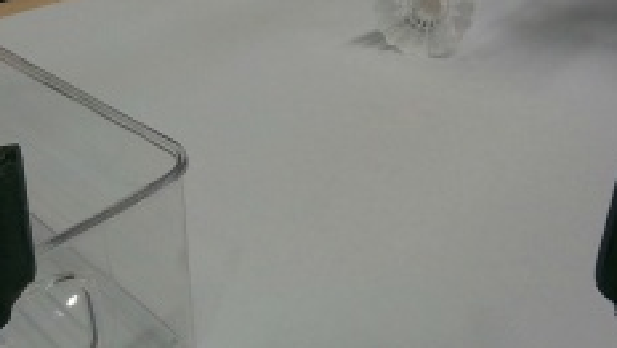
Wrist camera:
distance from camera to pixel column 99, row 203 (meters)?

0.179 meters.

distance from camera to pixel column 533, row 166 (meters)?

0.290 meters.

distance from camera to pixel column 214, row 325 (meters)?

0.196 meters.

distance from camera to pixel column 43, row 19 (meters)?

0.420 meters.

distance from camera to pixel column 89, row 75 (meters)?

0.345 meters.

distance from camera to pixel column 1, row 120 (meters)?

0.204 meters.

